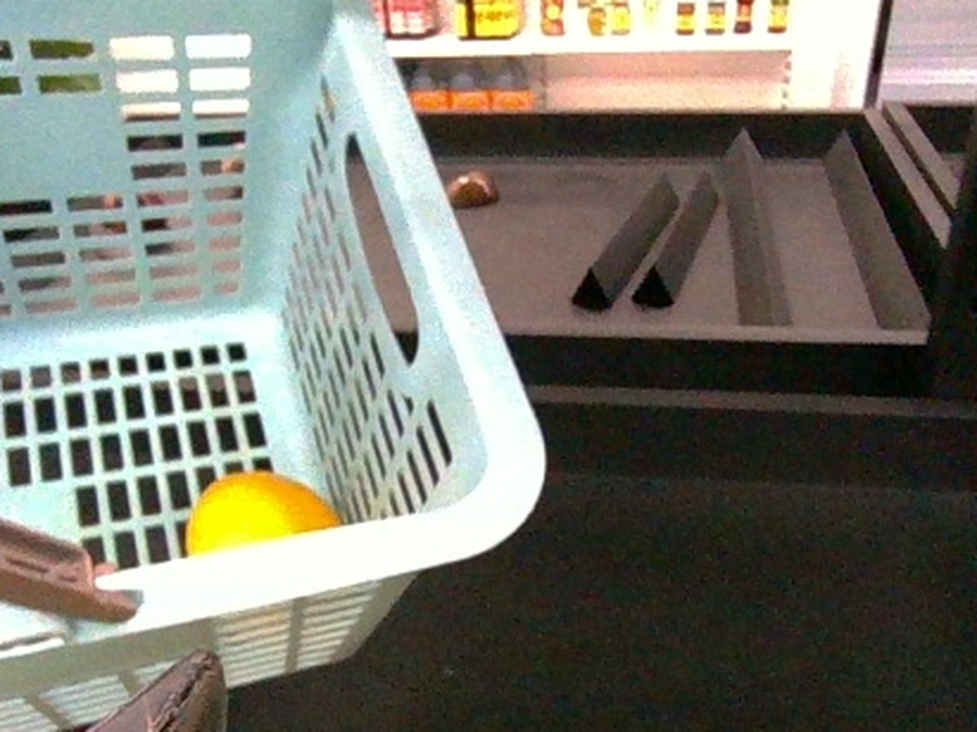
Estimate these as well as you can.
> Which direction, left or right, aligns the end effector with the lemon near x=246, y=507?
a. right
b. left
b. left
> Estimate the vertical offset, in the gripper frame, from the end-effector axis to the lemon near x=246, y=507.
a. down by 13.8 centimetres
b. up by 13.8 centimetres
a. down by 13.8 centimetres
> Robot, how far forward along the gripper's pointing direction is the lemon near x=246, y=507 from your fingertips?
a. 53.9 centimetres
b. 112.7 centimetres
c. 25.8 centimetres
c. 25.8 centimetres
